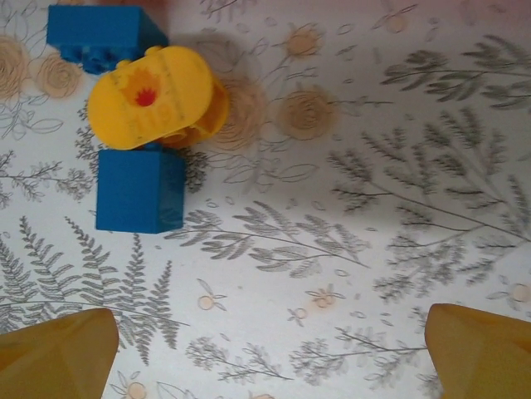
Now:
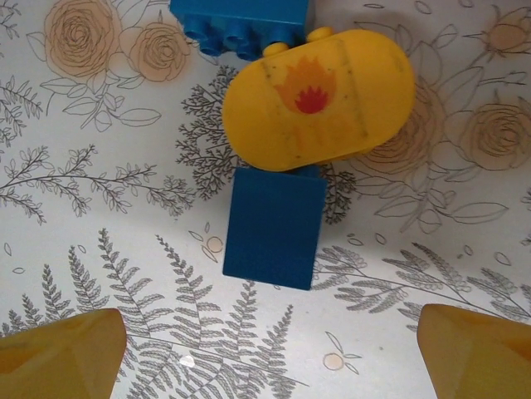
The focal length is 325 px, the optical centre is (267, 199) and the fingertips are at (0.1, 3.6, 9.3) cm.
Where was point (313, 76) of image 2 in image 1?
[145, 80]
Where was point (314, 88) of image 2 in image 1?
[146, 88]
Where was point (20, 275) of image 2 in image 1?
out of view
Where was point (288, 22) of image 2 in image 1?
[127, 46]
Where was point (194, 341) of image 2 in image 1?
[99, 299]
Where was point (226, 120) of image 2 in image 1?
[91, 117]
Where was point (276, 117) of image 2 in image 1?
[123, 111]
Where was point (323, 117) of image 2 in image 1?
[154, 108]
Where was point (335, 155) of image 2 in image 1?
[164, 134]
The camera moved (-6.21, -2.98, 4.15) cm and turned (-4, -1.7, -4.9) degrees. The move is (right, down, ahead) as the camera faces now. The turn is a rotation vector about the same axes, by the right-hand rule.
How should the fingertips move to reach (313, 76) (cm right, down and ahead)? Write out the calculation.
In image 1: (145, 80)
Lens distortion: small
Corrected for the turn = (145, 80) rotated by (4, 1.7, 4.9) degrees = (164, 45)
Shift in x = 164 - 313 = -149 px
Pixels from centre = 164 - 267 = -103 px
Depth = (focal length × move right - pixels from centre × move ahead) / shift = (325 × (-6.21) - (-103) × 4.15) / (-149) = (-2018.25 - (-427.45)) / (-149) = -1590.8 / (-149) = 10.7 cm
Right of the camera = (x - centre x) × depth / focal length = (313 - 267) × 10.7 / 325 = 1.5 cm
Down from the camera = (y - centre y) × depth / focal length = (76 - 199) × 10.7 / 325 = -4.0 cm
From the fingertips = (right, down, depth) - fingertips = (1.5, -4.0, 10.7) - (0.1, 3.6, 9.3) = (1.4, -7.6, 1.4) cm
Between the fingers? no
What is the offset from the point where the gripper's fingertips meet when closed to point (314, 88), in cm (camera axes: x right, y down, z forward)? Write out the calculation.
In image 1: (146, 88)
Lens distortion: small
Corrected for the turn = (146, 88) rotated by (4, 1.7, 4.9) degrees = (165, 53)
Shift in x = 165 - 314 = -149 px
Pixels from centre = 165 - 267 = -102 px
Depth = (focal length × move right - pixels from centre × move ahead) / shift = (325 × (-6.21) - (-102) × 4.15) / (-149) = (-2018.25 - (-423.3)) / (-149) = -1594.95 / (-149) = 10.7 cm
Right of the camera = (x - centre x) × depth / focal length = (314 - 267) × 10.7 / 325 = 1.5 cm
Down from the camera = (y - centre y) × depth / focal length = (88 - 199) × 10.7 / 325 = -3.7 cm
From the fingertips = (right, down, depth) - fingertips = (1.5, -3.7, 10.7) - (0.1, 3.6, 9.3) = (1.4, -7.3, 1.4) cm
Between the fingers? no
